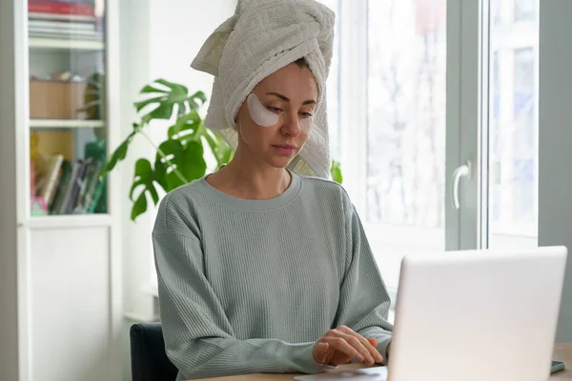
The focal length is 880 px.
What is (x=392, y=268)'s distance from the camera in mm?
3525

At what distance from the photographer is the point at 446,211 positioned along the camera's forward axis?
2859 mm

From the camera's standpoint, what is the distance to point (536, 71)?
256cm

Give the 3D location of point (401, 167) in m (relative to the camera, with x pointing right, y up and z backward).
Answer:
(0.47, 0.09, -3.54)

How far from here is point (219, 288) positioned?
170cm

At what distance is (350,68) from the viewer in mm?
3764

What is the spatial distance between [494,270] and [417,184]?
2290 millimetres

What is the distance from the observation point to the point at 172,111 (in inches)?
129

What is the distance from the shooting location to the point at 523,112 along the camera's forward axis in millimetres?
2617

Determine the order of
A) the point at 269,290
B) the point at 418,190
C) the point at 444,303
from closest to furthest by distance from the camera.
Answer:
1. the point at 444,303
2. the point at 269,290
3. the point at 418,190

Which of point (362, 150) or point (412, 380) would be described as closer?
point (412, 380)

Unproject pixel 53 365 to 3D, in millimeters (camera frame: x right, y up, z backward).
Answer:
(-945, -712, -3584)

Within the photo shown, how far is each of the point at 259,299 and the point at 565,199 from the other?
987 millimetres

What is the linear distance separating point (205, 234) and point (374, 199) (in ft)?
6.76

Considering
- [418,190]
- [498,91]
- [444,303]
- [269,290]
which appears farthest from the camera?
[418,190]

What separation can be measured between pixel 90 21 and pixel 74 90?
0.97 ft

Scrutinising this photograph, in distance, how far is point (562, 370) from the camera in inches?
61.7

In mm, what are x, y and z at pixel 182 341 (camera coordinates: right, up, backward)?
(-185, -271, -1577)

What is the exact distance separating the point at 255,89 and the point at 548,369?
0.77 metres

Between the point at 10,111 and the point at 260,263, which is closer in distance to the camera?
the point at 260,263

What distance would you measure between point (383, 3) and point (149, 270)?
153 cm

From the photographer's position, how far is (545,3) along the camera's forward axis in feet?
7.66
